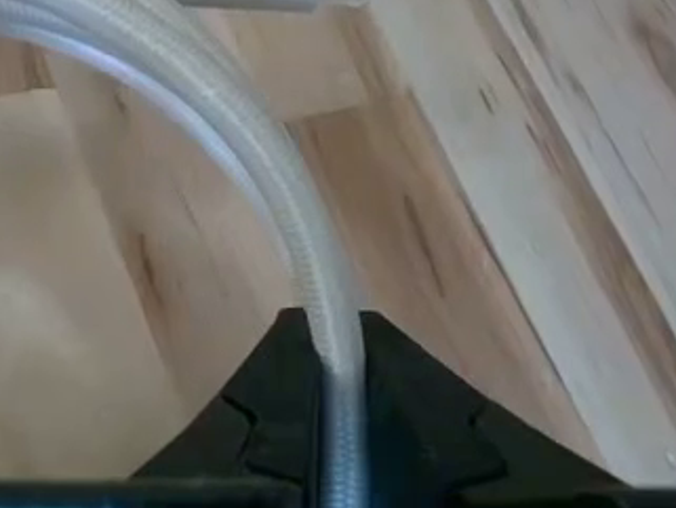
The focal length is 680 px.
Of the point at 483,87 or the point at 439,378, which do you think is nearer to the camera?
the point at 439,378

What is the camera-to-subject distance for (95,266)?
0.13m

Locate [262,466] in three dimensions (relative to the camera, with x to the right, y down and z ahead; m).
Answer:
(-0.007, 0.019, 0.061)

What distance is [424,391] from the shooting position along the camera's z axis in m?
0.08

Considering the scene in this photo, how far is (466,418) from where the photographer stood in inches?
2.88

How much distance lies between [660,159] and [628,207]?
27 millimetres

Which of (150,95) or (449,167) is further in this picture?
(449,167)

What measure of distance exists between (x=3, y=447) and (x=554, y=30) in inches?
7.57

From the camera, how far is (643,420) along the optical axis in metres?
0.17

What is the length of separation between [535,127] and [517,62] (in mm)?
22

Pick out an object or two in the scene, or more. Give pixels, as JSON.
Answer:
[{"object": "white coil", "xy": [329, 405]}]

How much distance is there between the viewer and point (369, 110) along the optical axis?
0.17 m

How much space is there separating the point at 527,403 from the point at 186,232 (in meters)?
0.09

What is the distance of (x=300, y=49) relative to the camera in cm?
16.8

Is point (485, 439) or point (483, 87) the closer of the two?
point (485, 439)

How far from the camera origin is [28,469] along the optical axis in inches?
4.28

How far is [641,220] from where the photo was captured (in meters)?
0.20

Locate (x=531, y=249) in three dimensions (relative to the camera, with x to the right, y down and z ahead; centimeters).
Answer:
(4.9, -0.1, 17.8)
